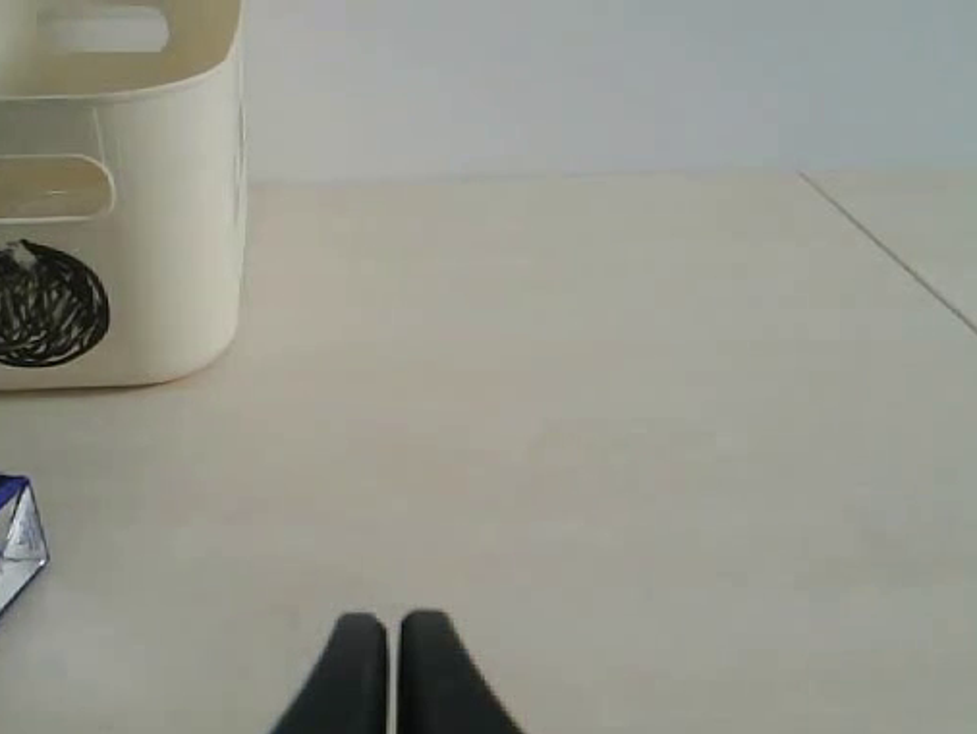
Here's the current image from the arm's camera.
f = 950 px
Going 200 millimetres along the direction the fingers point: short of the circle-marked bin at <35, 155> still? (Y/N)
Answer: Y.
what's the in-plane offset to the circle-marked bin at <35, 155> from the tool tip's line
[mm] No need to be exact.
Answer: 142 millimetres to the left / 39 millimetres up.
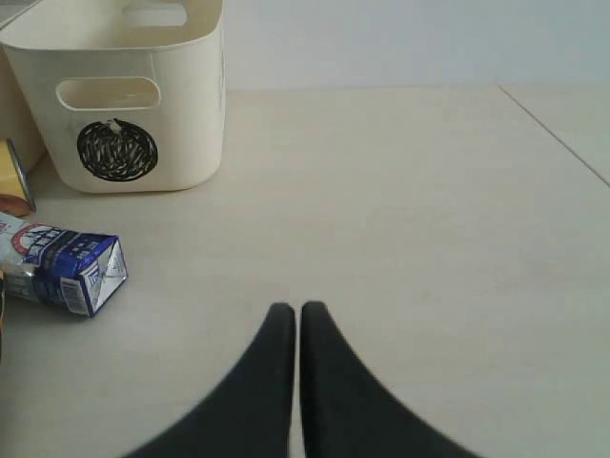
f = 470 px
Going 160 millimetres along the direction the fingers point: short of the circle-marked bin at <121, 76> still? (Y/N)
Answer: Y.
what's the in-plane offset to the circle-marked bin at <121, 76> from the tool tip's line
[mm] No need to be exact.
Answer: 142 millimetres to the left / 39 millimetres up.
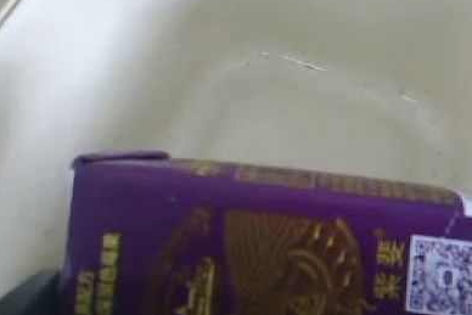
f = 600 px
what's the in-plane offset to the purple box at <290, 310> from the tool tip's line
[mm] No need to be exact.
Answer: 1 millimetre to the right / 17 millimetres up.
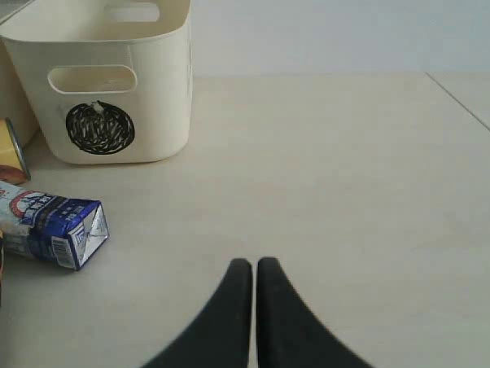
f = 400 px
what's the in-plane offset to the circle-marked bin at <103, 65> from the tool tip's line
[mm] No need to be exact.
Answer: 142 millimetres to the left / 39 millimetres up.
